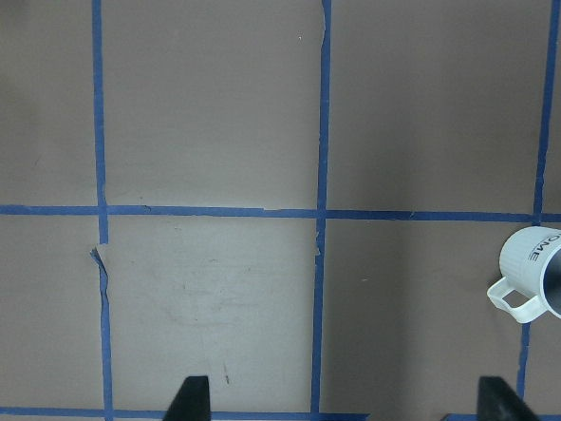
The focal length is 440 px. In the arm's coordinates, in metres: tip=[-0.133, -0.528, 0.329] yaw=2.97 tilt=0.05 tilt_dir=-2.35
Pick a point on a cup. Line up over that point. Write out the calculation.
Cup: pixel (534, 257)
Where the gripper would land: (312, 258)
Offset right in the image ≈ 0.212 m
Offset up in the image ≈ 0.007 m
Image right, in the arm's axes = (cos(yaw), sin(yaw)) = (cos(2.97), sin(2.97)) = (-0.985, 0.171)
Image up, in the arm's axes = (-sin(yaw), cos(yaw)) = (-0.171, -0.985)
Move = offset right × image right + offset up × image up = 0.212 × (-0.985, 0.171) + 0.007 × (-0.171, -0.985) = (-0.210, 0.029) m
Target = tip + move = (-0.133, -0.528) + (-0.210, 0.029) = (-0.343, -0.499) m
Distance to move = √((-0.210)² + 0.029²) = 0.212 m
Lined up before moving (within 0.02 m)? 0.212 ≥ 0.02, so no
